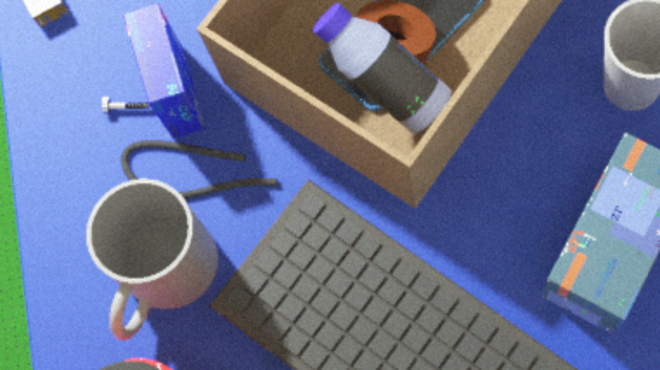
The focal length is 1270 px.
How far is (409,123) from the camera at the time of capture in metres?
1.00

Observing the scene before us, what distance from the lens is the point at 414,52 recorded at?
40.55 inches

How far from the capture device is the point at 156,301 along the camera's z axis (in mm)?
1016

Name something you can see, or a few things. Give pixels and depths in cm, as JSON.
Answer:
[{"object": "cup", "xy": [645, 51], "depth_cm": 104.0}, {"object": "bottle", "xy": [383, 68], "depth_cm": 98.0}, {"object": "box", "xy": [163, 71], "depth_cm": 100.4}, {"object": "keyboard", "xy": [414, 357], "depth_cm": 99.8}]

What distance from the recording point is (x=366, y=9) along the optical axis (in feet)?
3.46
